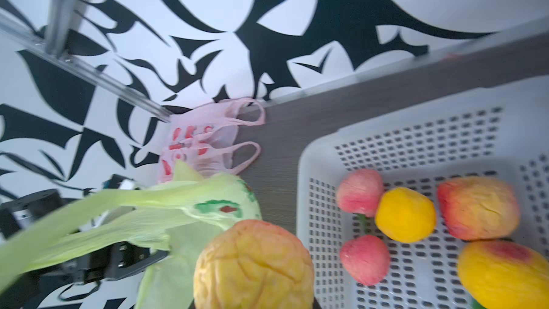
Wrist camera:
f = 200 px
From the camera's view, which way, left or right, would the peach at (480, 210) need to slide to meet the gripper? Left
For a vector drawn from the peach to the orange-yellow fruit at (252, 279) in image coordinates, does its horizontal component point right or left? Left
